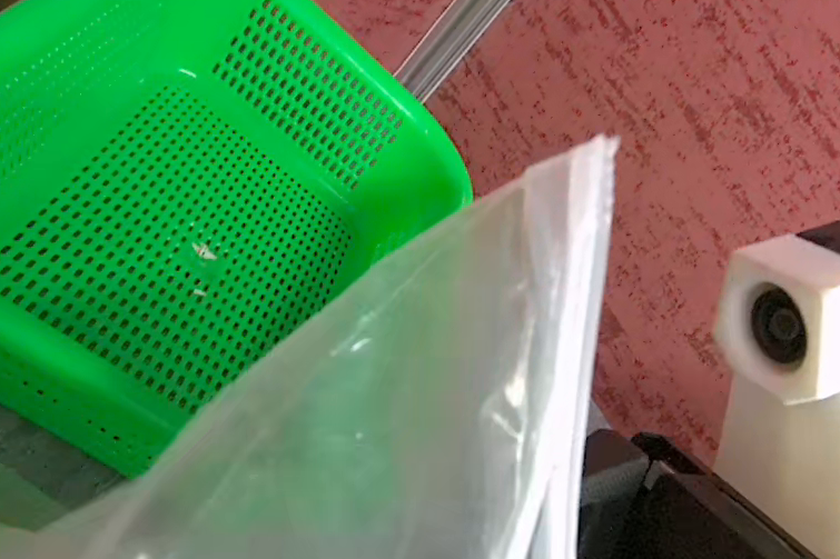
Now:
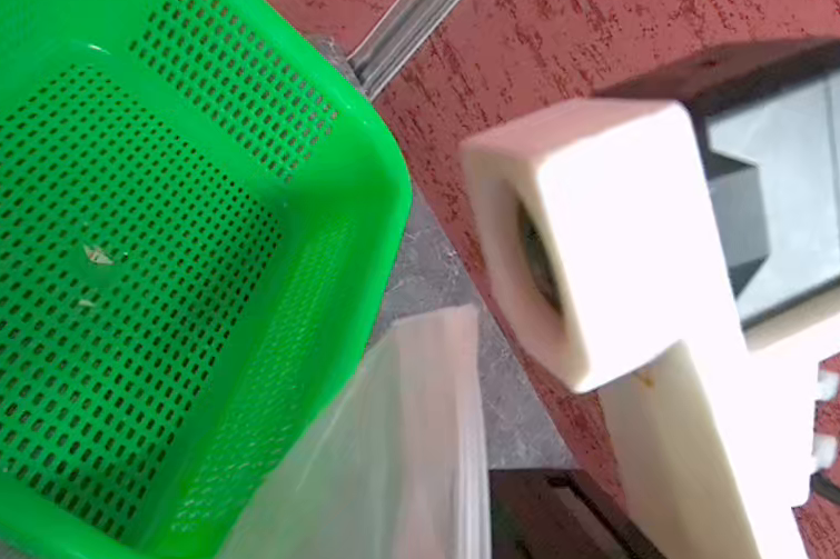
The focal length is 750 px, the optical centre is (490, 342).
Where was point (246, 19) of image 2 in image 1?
[319, 39]
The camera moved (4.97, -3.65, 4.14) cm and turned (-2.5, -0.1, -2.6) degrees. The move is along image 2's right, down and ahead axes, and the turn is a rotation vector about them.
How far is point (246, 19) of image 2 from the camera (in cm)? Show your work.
In image 1: (319, 39)
Lens distortion: small, but non-square pixels can throw off triangulation
Estimated depth ≈ 50.8 cm
